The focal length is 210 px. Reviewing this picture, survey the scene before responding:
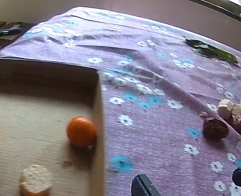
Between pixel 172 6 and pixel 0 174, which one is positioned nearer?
pixel 0 174

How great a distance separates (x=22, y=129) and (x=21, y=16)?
58.76 inches

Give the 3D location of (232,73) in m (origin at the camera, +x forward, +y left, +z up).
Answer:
(0.523, -0.324, 0.074)

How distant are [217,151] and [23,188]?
258mm

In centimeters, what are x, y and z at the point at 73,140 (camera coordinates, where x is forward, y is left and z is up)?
(20.8, 4.9, -4.5)

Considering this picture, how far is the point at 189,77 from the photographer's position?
428 millimetres

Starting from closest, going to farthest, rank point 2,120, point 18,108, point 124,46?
point 2,120 → point 18,108 → point 124,46

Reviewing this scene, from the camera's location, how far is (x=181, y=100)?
34.5 centimetres

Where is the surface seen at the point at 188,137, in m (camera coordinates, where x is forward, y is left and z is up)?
(0.278, -0.098, -0.052)

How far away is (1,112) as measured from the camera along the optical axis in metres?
0.227

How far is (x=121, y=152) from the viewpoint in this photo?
234 mm

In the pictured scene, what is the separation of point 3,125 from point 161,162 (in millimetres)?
193

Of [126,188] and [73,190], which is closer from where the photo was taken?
[73,190]

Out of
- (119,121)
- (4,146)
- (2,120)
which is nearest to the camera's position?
(4,146)

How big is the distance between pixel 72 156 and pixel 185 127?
0.176 m

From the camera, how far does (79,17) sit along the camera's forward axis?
0.626m

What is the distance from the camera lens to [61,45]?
0.437m

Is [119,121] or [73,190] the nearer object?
[73,190]

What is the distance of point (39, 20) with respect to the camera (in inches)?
55.07

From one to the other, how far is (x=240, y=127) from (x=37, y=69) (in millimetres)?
333

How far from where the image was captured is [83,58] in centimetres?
40.6

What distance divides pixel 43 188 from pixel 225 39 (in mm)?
1525

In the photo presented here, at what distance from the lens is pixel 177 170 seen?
229 millimetres
